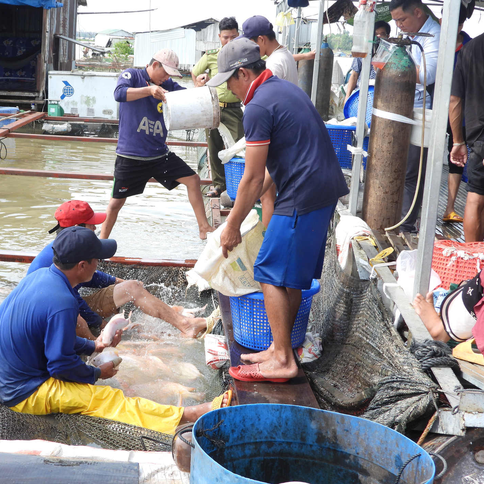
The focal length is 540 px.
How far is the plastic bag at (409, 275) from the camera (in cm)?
338.1
